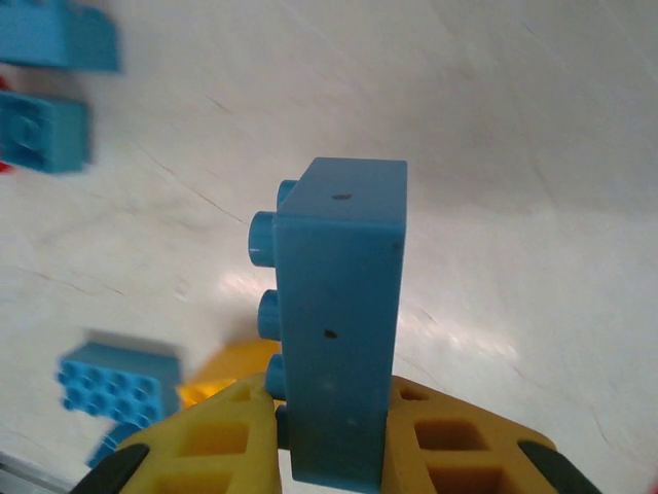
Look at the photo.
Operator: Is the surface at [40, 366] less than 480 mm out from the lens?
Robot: yep
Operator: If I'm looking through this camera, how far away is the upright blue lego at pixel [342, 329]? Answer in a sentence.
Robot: It's 67 mm away.
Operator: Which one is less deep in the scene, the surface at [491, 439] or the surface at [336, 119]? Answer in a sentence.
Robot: It's the surface at [491, 439].
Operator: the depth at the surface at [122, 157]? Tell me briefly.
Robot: 192 mm or so.
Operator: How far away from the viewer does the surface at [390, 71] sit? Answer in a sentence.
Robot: That's 150 mm.
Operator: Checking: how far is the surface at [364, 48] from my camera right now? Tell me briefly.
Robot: Maybe 150 mm.
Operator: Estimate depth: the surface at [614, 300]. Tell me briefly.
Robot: Approximately 150 mm.
